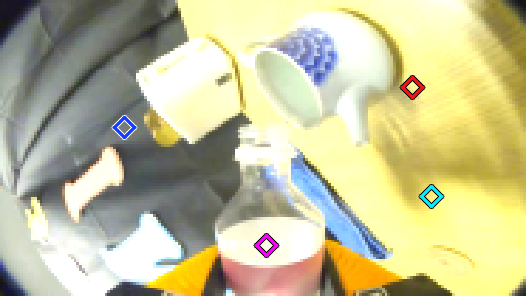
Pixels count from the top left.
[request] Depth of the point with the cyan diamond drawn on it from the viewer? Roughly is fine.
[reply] 155 millimeters
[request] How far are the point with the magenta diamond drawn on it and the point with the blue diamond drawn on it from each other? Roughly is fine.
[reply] 605 millimeters
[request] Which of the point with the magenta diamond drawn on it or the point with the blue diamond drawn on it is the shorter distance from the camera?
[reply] the point with the magenta diamond drawn on it
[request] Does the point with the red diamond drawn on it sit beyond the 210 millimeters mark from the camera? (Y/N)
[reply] N
